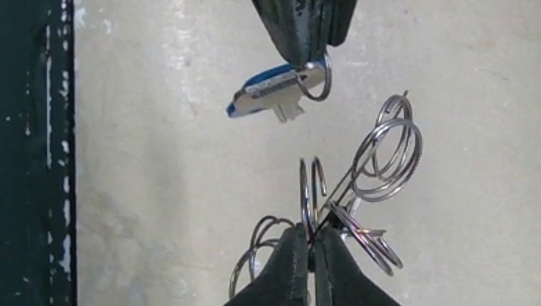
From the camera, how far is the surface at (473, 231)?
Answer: 14.9 in
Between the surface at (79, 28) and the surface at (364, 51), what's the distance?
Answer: 6.8 in
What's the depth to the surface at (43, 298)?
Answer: 12.7 in
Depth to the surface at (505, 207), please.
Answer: 15.2 in
